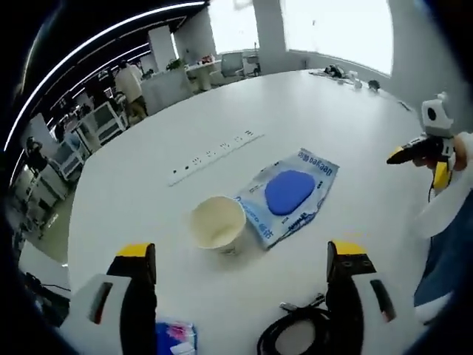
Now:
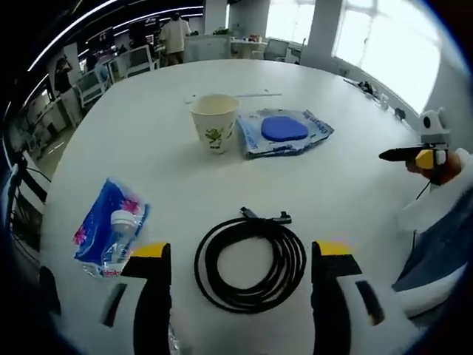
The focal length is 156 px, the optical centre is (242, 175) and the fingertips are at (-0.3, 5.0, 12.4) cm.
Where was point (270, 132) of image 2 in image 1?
[279, 206]
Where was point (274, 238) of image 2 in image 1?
[315, 318]
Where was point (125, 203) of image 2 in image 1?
[172, 331]
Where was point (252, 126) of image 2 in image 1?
[257, 205]
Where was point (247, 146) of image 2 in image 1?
[262, 238]
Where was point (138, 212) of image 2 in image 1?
[188, 337]
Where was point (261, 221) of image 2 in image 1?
[302, 309]
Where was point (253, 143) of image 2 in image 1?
[266, 230]
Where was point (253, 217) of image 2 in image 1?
[294, 309]
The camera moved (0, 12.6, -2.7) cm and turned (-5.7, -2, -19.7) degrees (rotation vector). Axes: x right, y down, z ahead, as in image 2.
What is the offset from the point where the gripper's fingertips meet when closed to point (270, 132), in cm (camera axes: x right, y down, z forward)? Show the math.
In image 1: (279, 206)
Lens distortion: small
With the camera's turn undone = (279, 206) rotated by (5.7, 2, 19.7) degrees = (274, 202)
Disparity in y = 202 − 132 = 70 px
Pixels from centre = 202 − 175 = 27 px
Depth = (focal length × move down − pixels from centre × move ahead) / disparity = (156 × 12.6 − 27 × (-2.7)) / 70 = (1965.6 − (-72.9)) / 70 = 2038.5 / 70 = 29.1 cm
Right of the camera ≈ 5.6 cm
Down from the camera ≈ -8.2 cm
From the fingertips = (right, down, depth) − fingertips = (5.6, -8.2, 29.1) − (-0.3, 5.0, 12.4) = (5.9, -13.2, 16.7) cm
If I closed now, would that point be between the fingertips? no
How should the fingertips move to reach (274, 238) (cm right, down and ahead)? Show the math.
In image 1: (315, 318)
Lens distortion: too large to triangulate
Depth by eye ≈ 16.6 cm
Right of the camera ≈ 3.7 cm
Down from the camera ≈ 7.2 cm
From the fingertips = (right, down, depth) − fingertips = (3.7, 7.2, 16.6) − (-0.3, 5.0, 12.4) = (4.0, 2.2, 4.2) cm
If I closed now, would that point be between the fingertips? no
